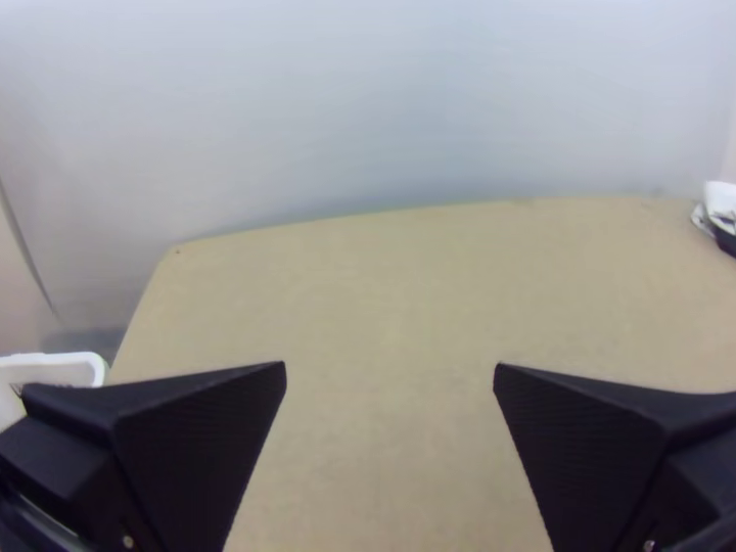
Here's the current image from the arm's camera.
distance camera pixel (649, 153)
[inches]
23.5 in

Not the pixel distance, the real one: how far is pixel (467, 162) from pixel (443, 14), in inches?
10.0 in

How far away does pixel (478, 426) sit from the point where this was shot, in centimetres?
25.0 cm

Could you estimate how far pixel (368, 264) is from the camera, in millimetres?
439 mm

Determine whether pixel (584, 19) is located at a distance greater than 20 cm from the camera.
yes

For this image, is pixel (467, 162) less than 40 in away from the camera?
yes

